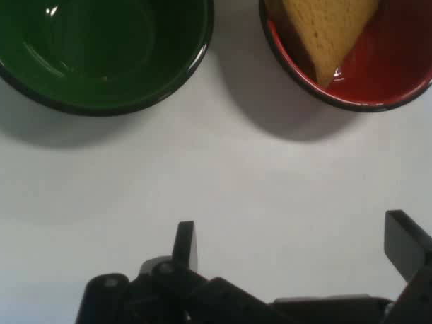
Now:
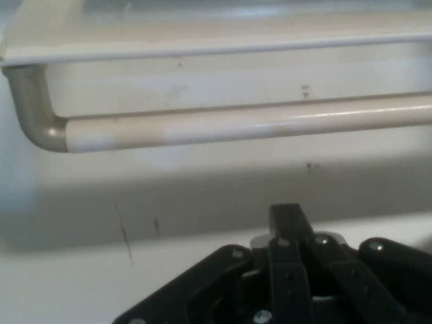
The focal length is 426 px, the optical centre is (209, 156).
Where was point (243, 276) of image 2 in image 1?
moved
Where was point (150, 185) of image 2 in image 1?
out of view
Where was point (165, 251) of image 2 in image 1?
out of view
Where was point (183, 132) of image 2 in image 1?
out of view
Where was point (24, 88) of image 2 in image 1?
out of view
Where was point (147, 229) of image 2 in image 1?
out of view
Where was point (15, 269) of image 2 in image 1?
out of view
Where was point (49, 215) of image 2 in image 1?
out of view
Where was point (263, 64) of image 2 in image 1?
out of view
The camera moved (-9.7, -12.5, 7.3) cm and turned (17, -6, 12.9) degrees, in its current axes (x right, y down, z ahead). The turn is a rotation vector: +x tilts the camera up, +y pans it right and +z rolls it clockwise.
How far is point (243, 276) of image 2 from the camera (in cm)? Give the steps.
Match in image 1: it moved, so can't triangulate
Depth: about 12.7 cm
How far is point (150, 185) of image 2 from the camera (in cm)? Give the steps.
Match in image 1: out of view, so can't triangulate
Depth: about 36.4 cm
